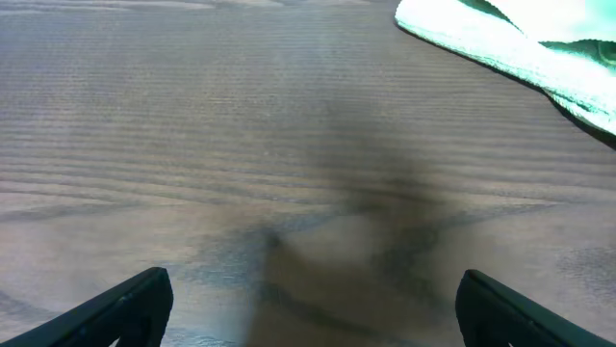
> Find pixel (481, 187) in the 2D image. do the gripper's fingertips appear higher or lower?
lower
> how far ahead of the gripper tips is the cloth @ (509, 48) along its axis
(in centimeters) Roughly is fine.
17 centimeters
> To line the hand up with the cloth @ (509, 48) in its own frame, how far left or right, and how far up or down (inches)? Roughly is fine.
right: 6 inches, up: 2 inches
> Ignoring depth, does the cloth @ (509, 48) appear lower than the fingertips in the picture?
no
